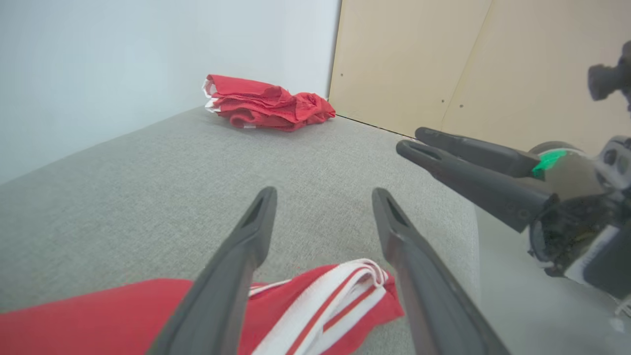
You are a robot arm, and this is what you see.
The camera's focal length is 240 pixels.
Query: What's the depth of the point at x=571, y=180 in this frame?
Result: Depth: 0.118 metres.
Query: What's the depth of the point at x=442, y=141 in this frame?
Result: Depth: 0.179 metres.
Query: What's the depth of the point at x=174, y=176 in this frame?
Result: Depth: 0.248 metres.
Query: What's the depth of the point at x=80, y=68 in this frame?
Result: Depth: 0.373 metres.
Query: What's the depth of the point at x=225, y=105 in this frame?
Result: Depth: 0.338 metres.
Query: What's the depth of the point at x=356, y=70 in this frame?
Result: Depth: 1.150 metres.
